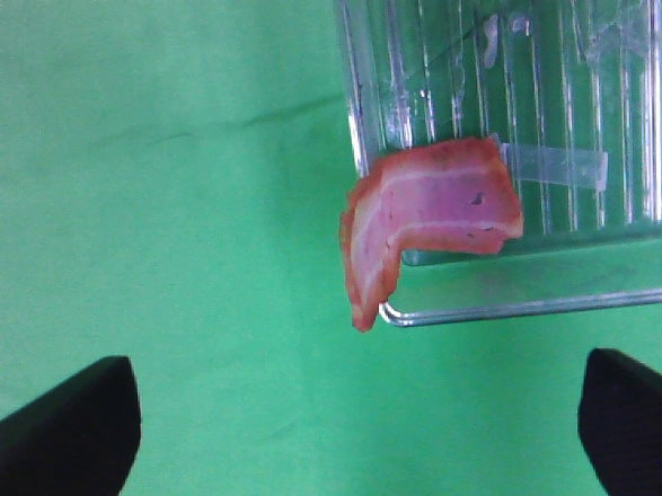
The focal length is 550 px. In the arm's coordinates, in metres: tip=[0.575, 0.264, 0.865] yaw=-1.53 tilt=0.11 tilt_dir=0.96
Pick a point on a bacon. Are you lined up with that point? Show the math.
Bacon: at (442, 196)
Where the gripper would land: (368, 314)
Error right in the image ≈ 0.026 m
Error up in the image ≈ 0.018 m
Image right, in the arm's axes = (cos(yaw), sin(yaw)) = (cos(-1.53), sin(-1.53)) = (0.041, -0.999)
Image up, in the arm's axes = (-sin(yaw), cos(yaw)) = (0.999, 0.041)
Move = error right × image right + error up × image up = 0.026 × (0.041, -0.999) + 0.018 × (0.999, 0.041) = (0.019, -0.025) m
New position = tip + move = (0.575, 0.264) + (0.019, -0.025) = (0.594, 0.239) m
Length of the move = √(0.019² + (-0.025)²) = 0.031 m
Lined up (within 0.02 m)? 0.031 ≥ 0.02, so no
